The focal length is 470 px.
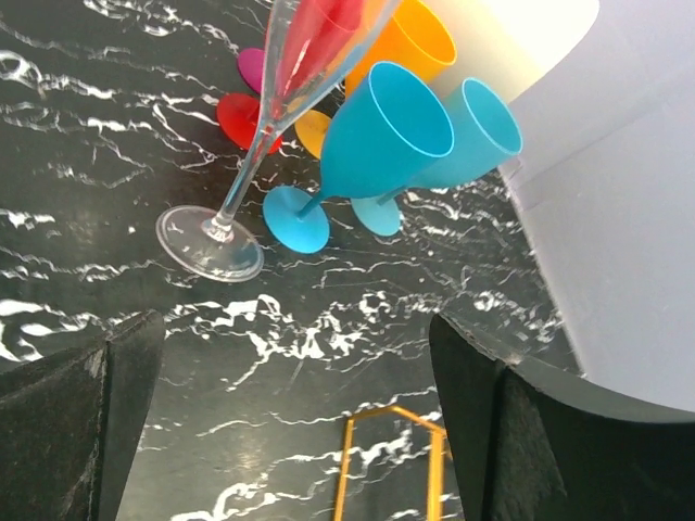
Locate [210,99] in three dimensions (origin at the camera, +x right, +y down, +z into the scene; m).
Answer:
(-0.137, -0.160, 0.460)

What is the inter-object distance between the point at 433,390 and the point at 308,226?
0.671 feet

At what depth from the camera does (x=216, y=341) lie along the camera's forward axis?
0.350 metres

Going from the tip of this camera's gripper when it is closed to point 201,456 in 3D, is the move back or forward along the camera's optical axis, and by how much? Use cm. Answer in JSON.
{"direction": "forward", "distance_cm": 15.8}

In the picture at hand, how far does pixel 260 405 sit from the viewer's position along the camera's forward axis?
0.349 m

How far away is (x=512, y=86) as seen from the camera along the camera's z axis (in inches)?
21.17

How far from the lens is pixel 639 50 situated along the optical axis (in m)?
0.678

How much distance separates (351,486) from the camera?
14.42 inches

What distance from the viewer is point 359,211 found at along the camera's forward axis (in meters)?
0.523

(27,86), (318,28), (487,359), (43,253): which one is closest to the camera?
(487,359)

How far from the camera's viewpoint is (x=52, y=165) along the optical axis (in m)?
0.330

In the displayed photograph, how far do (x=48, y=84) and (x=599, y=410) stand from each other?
1.402 feet

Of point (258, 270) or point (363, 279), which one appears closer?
point (258, 270)

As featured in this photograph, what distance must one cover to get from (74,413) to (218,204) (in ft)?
1.096

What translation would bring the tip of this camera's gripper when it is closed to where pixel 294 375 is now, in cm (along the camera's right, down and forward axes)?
(-2.6, 7.4, 23.1)

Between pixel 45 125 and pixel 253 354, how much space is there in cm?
23.5

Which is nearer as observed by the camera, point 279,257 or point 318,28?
point 318,28

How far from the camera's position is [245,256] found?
1.319ft

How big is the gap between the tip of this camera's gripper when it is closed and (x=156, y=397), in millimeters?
205

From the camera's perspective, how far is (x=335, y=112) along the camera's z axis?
0.582 metres

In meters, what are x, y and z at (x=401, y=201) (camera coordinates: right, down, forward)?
(0.065, -0.072, 0.585)

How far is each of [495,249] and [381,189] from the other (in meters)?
0.361

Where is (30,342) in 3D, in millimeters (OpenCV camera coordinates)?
(-193, 50, 273)

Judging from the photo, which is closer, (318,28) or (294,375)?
(318,28)

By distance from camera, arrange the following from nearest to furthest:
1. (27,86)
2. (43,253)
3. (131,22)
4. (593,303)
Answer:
(43,253), (27,86), (131,22), (593,303)

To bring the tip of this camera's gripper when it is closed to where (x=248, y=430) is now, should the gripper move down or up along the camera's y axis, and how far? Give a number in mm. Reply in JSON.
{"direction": "down", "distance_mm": 104}

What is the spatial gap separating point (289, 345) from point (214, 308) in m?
0.070
